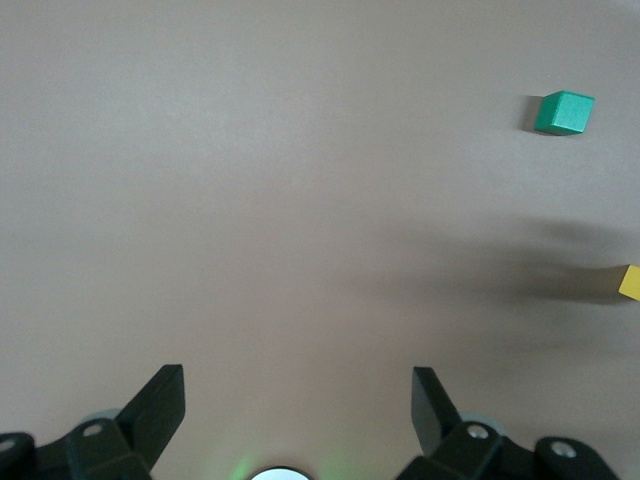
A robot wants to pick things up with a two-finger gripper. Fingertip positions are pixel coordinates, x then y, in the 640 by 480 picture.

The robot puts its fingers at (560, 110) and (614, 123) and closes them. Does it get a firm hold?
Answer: No

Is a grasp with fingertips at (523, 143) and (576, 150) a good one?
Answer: No

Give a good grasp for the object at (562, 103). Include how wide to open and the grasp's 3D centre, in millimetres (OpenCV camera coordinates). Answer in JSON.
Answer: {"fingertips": [[531, 110], [589, 122]], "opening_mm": 89, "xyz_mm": [353, -190, 571]}

